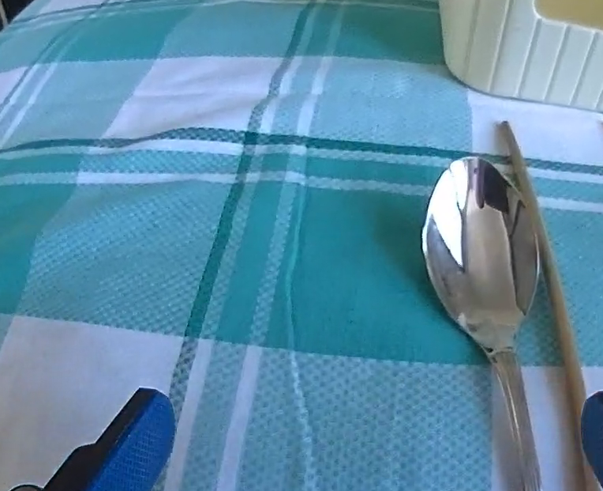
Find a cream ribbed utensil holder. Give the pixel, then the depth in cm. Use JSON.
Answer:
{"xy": [601, 0], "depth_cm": 16.7}

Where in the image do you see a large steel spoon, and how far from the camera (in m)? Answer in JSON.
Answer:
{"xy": [485, 253], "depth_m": 0.154}

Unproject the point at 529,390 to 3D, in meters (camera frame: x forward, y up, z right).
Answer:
(0.134, -0.045, 0.070)

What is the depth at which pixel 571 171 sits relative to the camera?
0.621 feet

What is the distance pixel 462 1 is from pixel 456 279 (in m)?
0.140

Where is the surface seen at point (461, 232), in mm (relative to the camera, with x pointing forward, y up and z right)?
(157, 4, 53)

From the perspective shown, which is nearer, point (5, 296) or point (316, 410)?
point (316, 410)

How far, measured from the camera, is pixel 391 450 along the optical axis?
0.129 meters

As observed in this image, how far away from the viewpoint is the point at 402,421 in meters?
0.134

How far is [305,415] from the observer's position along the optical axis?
13.8cm

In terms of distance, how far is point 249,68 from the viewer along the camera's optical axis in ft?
0.818

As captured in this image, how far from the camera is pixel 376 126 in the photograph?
21.2 centimetres

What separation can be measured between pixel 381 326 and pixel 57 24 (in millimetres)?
343

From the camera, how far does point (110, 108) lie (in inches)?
9.39

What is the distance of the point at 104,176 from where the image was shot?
0.679 feet

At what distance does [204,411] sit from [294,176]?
9.9cm

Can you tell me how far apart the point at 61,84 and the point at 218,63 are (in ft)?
0.332

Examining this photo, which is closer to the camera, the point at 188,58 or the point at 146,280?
the point at 146,280

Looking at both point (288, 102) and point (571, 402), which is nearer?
point (571, 402)
